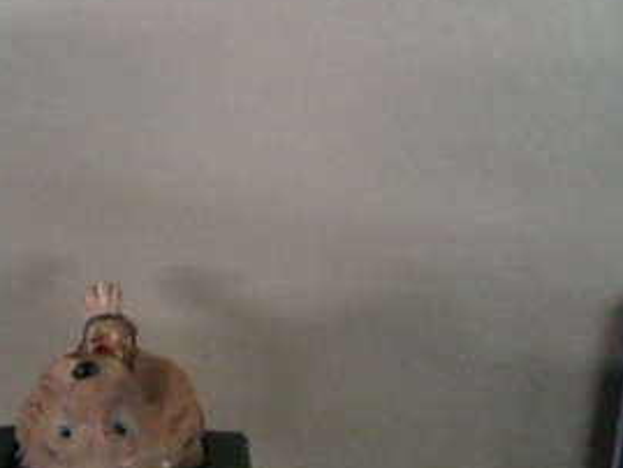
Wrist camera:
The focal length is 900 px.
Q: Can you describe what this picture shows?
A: A blurry view of a plain greyish-beige surface, with a pinkish-brown painted figurine at the lower left, something dark green behind it, and a dark shape at the right edge.
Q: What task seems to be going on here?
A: The task isn't clear, as the view shows only a small painted figurine near the bottom left and a mostly bare surface.
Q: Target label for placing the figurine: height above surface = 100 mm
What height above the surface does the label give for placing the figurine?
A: The label gives a height of 100 mm.
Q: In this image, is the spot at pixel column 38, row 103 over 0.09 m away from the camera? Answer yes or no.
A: yes
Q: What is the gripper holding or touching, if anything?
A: Can't tell; no gripper is clearly visible
